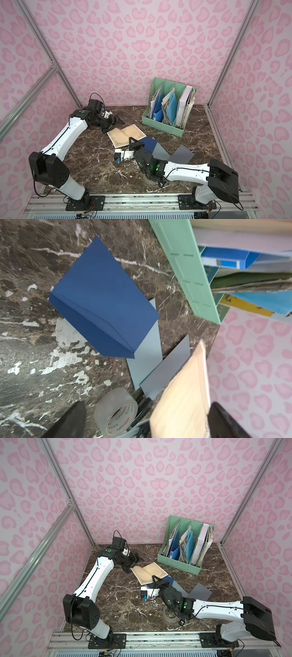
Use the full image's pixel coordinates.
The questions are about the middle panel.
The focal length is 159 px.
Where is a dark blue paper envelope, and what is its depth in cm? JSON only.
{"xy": [102, 297], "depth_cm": 29.1}
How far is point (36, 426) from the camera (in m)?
0.288
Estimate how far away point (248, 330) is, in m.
0.715
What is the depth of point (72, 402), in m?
0.324
